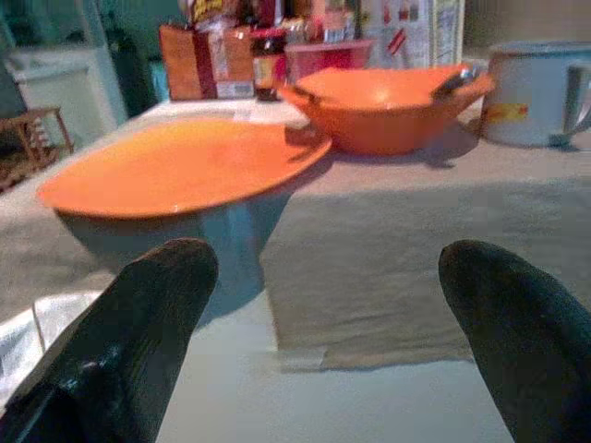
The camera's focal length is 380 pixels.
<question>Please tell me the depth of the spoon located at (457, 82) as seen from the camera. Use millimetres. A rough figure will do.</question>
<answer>Maybe 236 millimetres.</answer>
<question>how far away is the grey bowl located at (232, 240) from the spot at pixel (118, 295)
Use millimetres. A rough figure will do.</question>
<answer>Roughly 221 millimetres.</answer>
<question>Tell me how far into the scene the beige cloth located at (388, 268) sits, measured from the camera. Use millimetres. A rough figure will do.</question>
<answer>It's about 304 millimetres away.</answer>
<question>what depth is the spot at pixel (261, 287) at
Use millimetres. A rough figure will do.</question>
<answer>The camera is 323 millimetres from the spot at pixel (261, 287).</answer>
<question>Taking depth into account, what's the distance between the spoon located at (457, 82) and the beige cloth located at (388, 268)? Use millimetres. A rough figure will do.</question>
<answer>approx 146 millimetres</answer>
